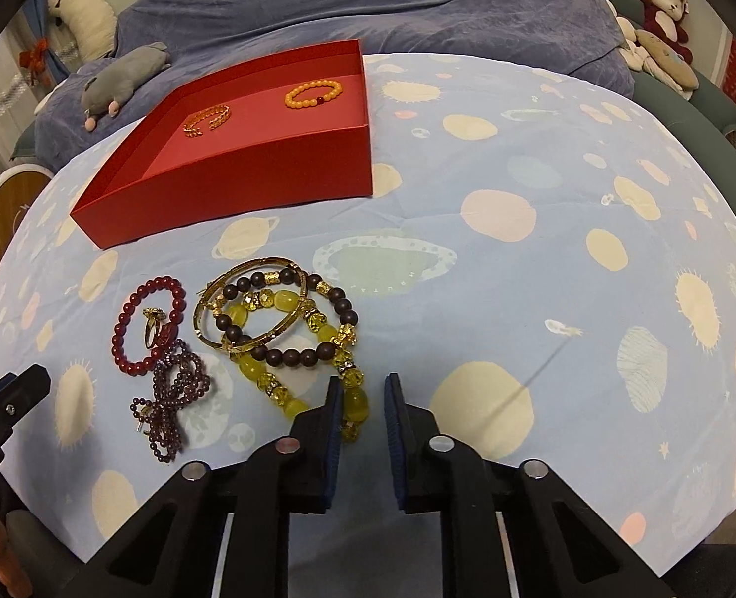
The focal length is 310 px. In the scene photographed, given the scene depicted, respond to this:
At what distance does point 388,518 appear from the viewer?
9.7cm

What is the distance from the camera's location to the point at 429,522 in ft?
0.31

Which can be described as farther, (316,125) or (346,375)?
(316,125)

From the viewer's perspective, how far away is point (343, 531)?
0.315 feet

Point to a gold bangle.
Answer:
[245, 270]

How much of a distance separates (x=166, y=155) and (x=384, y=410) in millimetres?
333

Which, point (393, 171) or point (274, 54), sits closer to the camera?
point (393, 171)

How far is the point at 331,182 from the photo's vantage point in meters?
0.17

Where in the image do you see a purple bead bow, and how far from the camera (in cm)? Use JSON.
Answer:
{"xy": [175, 389], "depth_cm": 12.7}

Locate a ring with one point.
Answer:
(153, 325)

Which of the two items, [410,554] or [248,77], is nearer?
[410,554]

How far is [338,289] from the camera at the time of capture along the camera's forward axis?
14.6 centimetres

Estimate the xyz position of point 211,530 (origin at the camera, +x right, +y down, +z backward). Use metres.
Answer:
(-0.038, 0.055, -0.052)

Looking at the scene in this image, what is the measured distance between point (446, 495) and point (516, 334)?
0.09m

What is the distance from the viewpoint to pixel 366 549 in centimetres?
9.1

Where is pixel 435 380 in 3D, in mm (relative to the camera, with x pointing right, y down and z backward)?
(28, 34, -124)

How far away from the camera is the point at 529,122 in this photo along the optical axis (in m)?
0.23

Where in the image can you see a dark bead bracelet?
[294, 357]

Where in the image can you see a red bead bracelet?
(121, 335)

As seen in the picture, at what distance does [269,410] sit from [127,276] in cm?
15.4

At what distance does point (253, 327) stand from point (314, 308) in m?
0.03

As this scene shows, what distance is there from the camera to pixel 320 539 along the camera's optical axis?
9.4cm

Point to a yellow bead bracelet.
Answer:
(285, 302)
